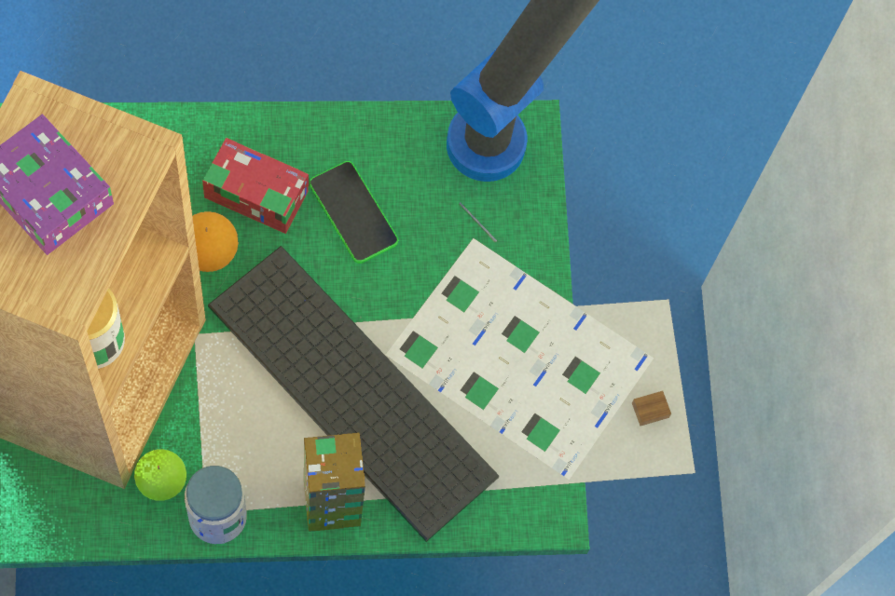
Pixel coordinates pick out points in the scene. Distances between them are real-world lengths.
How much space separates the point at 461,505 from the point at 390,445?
0.122m

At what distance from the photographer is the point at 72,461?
2542mm

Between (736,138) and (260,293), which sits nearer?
(260,293)

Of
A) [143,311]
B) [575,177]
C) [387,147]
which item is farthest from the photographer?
[575,177]

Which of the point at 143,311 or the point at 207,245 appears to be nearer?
the point at 143,311

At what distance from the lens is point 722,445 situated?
11.232ft

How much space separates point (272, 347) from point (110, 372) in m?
0.360

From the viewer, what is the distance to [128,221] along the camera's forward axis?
6.822 ft

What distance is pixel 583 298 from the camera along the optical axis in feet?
11.651

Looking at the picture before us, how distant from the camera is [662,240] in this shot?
3.602 metres

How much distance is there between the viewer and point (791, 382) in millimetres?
2947

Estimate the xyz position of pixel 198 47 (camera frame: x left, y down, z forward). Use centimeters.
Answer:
(46.3, -46.4, 367.4)

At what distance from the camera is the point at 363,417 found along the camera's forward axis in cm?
260.8

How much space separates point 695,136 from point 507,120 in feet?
3.781

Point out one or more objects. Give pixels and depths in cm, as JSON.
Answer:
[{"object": "phone", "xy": [353, 211], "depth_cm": 272.1}]

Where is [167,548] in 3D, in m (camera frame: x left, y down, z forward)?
(0.360, 0.322, 2.546)

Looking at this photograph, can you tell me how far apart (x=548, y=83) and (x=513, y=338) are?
1122 millimetres

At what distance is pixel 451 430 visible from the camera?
8.573 feet
